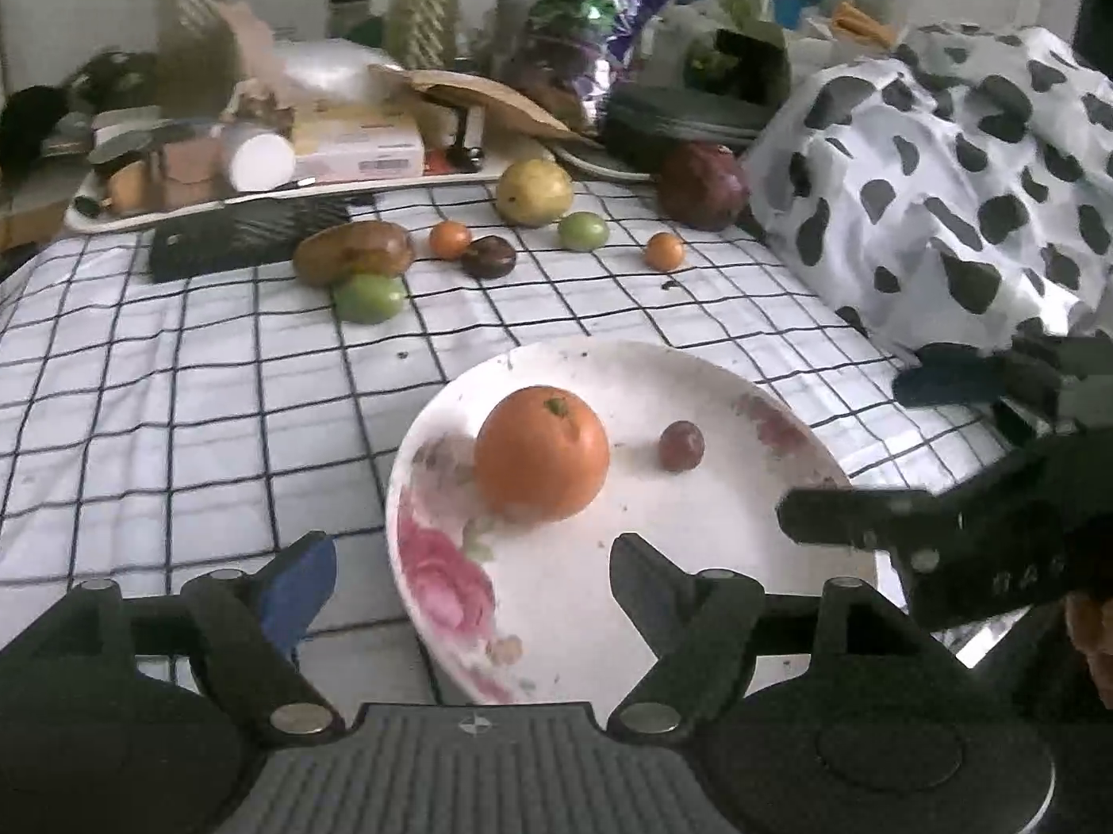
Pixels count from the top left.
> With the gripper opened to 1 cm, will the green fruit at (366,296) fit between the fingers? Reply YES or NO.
NO.
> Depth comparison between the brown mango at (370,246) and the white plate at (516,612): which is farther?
The brown mango.
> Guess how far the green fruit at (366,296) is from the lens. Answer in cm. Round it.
32 cm.
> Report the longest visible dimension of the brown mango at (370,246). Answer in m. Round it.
0.07 m.
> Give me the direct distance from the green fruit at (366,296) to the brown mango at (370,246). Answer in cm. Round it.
3 cm.
